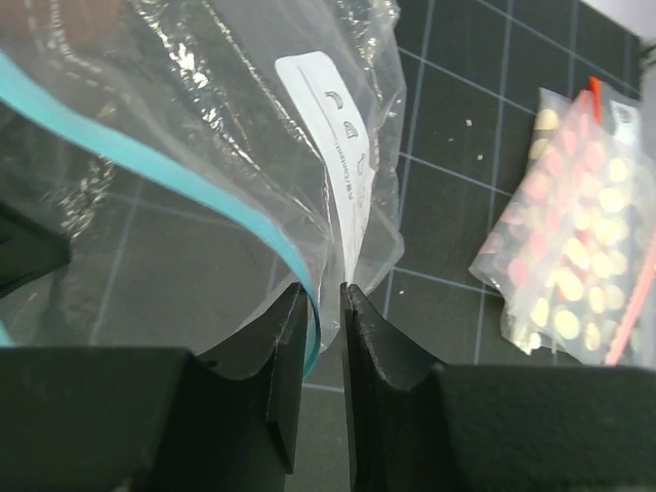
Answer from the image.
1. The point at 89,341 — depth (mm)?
About 259 mm
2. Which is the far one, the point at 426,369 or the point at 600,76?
The point at 600,76
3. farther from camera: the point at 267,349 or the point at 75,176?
The point at 75,176
